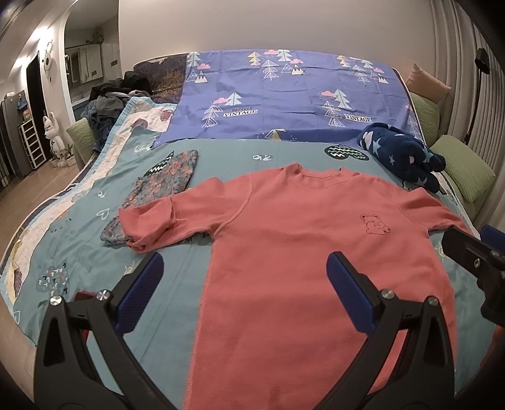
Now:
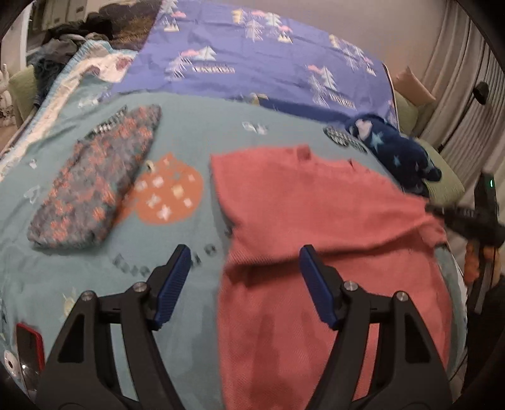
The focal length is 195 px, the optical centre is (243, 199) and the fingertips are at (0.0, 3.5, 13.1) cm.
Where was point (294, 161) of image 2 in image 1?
[283, 177]
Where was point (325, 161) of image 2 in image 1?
[312, 173]
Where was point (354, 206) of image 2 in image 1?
[337, 205]
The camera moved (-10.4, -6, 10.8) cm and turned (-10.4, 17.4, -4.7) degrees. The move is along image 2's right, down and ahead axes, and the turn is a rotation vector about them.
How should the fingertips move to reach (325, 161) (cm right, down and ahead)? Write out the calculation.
Same point in image 1: (312, 173)
Lens distortion: small
With the camera's turn undone = (312, 173) rotated by (10.4, -17.4, 4.7) degrees = (255, 142)
Shift in x = 255 - 325 = -70 px
Pixels from centre = 255 - 243 = 12 px
Depth = (focal length * move right - pixels from centre * move ahead) / shift = (195 * (-10.4) - 12 * 10.8) / (-70) = (-2028 - 129.6) / (-70) = -2157.6 / (-70) = 30.8 cm
Right of the camera ≈ 14.0 cm
Down from the camera ≈ -6.5 cm
From the fingertips = (right, down, depth) - fingertips = (14.0, -6.5, 30.8) - (0.0, 3.5, 13.1) = (14.0, -10.0, 17.7) cm
Between the fingers? no
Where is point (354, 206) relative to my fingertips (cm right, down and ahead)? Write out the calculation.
Same point in image 1: (337, 205)
Lens distortion: too large to triangulate
Depth by eye ≈ 23.6 cm
Right of the camera ≈ 15.2 cm
Down from the camera ≈ 1.0 cm
From the fingertips = (right, down, depth) - fingertips = (15.2, 1.0, 23.6) - (0.0, 3.5, 13.1) = (15.2, -2.5, 10.5) cm
Between the fingers? no
